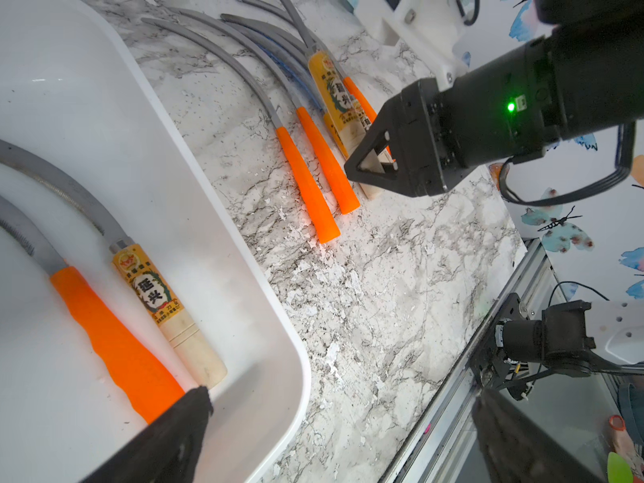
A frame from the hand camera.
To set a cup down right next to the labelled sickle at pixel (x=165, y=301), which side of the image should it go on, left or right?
left
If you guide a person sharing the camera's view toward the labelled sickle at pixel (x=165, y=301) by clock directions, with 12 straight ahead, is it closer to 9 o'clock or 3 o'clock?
9 o'clock
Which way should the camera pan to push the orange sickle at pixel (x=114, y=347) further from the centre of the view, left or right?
right
